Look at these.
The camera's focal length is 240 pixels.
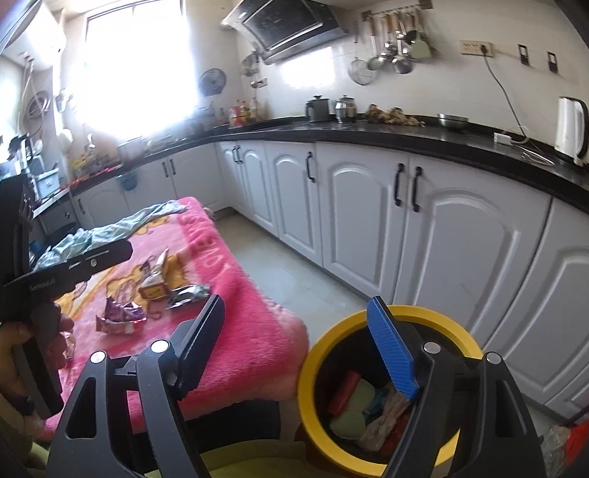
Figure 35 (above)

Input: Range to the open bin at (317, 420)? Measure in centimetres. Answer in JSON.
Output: {"answer_cm": 21.7}
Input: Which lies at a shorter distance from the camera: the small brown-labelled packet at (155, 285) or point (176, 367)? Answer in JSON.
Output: {"answer": "point (176, 367)"}
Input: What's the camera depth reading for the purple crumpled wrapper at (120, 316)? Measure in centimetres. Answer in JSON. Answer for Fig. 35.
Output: {"answer_cm": 29.8}
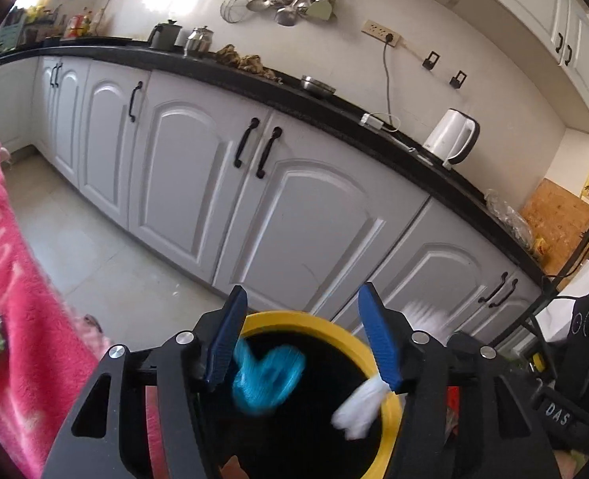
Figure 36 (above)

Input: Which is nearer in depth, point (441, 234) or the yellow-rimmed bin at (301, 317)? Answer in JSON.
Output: {"answer": "yellow-rimmed bin at (301, 317)"}
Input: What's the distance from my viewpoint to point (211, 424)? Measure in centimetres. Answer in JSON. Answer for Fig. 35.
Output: {"answer_cm": 23.2}
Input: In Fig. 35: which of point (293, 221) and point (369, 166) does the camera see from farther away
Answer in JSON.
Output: {"answer": "point (293, 221)"}
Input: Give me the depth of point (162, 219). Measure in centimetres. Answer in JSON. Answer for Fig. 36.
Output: {"answer_cm": 70.5}
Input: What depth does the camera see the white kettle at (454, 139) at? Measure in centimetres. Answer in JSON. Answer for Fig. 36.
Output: {"answer_cm": 67.7}
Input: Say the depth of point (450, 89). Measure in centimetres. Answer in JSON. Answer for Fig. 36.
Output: {"answer_cm": 73.2}
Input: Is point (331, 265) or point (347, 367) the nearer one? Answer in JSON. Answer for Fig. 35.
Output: {"answer": "point (347, 367)"}
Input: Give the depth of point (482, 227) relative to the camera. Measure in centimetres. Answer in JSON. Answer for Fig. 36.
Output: {"answer_cm": 45.2}
